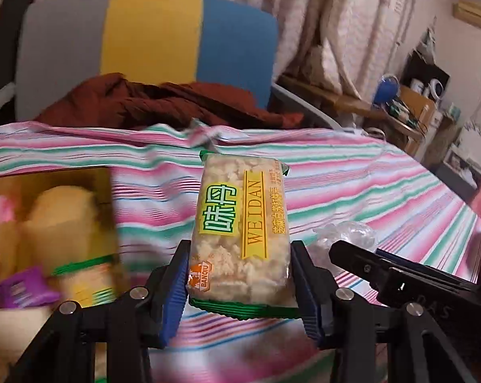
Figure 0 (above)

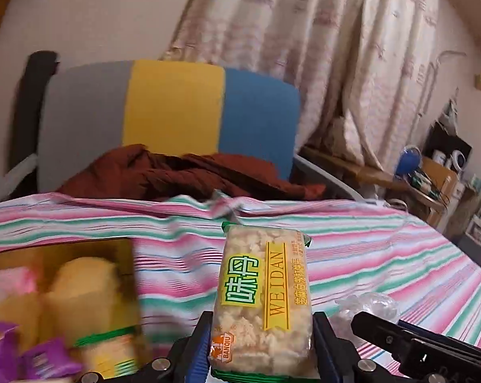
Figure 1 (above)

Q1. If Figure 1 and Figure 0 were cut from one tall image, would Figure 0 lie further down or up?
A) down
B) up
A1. A) down

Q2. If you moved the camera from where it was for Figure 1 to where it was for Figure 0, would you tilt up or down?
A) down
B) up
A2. A) down

